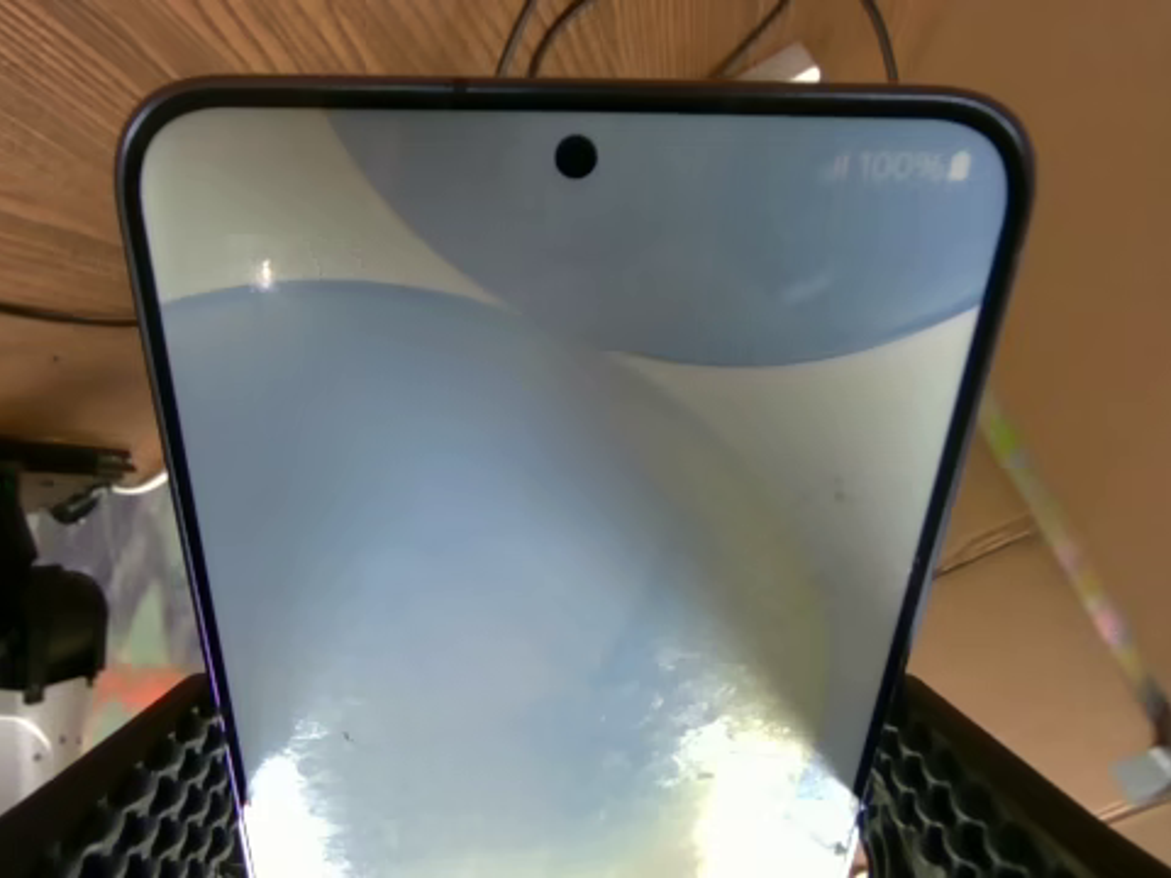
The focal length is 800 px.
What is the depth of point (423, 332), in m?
0.070
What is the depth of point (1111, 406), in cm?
64.9
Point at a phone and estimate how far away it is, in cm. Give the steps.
Position in the image: (574, 325)
Edge pixels: (171, 476), (951, 484)
Span in pixels = sqrt((951 - 171)^2 + (484 - 476)^2) = 780 px
Actual span ≈ 7.4 cm
Depth = focal length * actual span / span in pixels = 800 * 7.4 / 780 = 7.6 cm
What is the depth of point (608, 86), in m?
0.063
